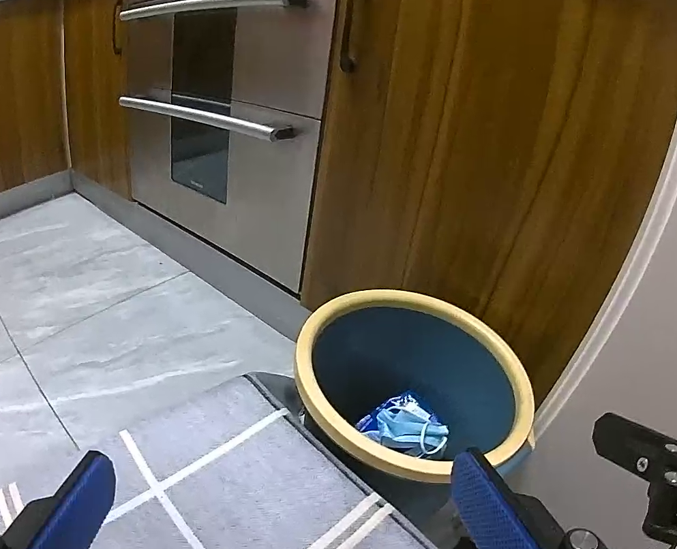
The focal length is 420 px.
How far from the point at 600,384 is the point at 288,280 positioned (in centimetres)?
54.5

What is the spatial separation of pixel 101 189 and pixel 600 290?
1290 mm

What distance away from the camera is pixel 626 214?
1.251ft

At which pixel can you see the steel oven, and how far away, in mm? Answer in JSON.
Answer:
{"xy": [215, 92], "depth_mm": 697}

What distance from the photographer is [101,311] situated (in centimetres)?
79.4

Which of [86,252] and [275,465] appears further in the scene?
[86,252]

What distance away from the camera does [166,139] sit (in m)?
0.839

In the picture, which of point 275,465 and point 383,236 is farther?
point 383,236

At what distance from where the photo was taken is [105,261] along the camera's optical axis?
961 millimetres

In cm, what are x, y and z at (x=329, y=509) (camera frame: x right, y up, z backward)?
(-0.3, -18.5, -29.7)

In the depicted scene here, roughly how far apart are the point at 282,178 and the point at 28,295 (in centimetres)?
67.1

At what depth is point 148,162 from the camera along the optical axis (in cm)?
91.9

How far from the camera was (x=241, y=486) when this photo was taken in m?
0.300

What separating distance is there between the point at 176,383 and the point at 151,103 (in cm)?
56.3

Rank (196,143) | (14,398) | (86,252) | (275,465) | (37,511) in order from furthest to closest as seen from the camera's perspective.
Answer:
1. (86,252)
2. (196,143)
3. (14,398)
4. (275,465)
5. (37,511)

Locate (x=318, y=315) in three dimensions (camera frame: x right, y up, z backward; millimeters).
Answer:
(-22, -44, -458)

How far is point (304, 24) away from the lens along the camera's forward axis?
54.2 cm

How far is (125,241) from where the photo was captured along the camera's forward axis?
41.44 inches
